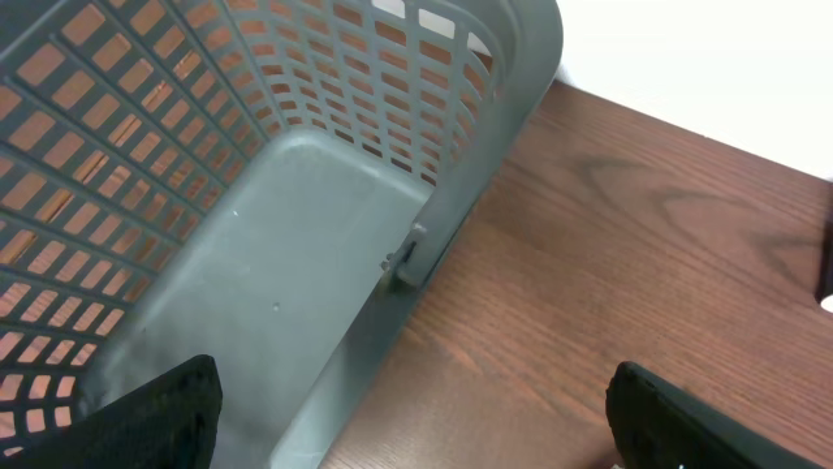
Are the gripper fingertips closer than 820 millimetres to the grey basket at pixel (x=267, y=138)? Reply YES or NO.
YES
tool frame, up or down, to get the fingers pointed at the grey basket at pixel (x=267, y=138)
down
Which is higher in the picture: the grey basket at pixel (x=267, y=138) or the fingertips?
the grey basket at pixel (x=267, y=138)
